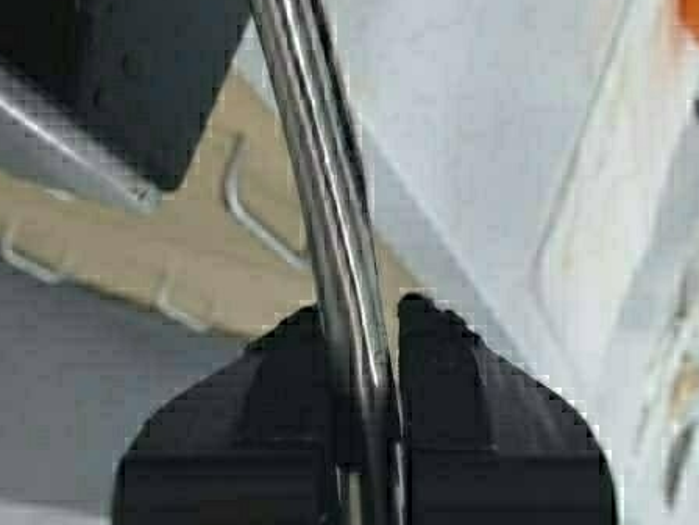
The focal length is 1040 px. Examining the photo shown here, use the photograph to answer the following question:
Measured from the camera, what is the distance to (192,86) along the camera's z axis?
24.2cm

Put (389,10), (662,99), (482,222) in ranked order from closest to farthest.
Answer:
(389,10)
(482,222)
(662,99)

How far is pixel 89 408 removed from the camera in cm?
155.3

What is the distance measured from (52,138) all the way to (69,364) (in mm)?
1337

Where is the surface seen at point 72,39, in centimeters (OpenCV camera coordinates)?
(-5.4, -4.3, 20.5)

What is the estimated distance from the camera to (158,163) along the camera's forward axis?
238mm

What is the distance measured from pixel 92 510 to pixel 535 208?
1237 mm

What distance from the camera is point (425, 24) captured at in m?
0.353

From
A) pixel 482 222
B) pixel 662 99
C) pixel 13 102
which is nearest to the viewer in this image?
pixel 13 102

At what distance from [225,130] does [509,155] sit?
134 mm

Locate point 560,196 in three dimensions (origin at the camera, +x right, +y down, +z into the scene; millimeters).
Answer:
(117, -37, 571)

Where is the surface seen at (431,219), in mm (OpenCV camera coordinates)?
(32, -17, 409)

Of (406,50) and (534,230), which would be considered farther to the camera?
(534,230)

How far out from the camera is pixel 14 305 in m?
1.360

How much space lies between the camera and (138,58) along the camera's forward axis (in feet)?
0.733

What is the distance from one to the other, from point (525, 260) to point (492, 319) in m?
0.035

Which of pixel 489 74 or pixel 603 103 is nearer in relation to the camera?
pixel 489 74

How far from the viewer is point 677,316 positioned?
121.2 cm

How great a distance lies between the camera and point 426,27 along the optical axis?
0.355m

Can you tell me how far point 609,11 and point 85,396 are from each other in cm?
115.9

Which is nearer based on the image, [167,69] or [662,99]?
[167,69]

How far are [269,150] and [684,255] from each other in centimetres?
76.0

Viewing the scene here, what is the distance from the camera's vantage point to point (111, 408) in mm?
1601
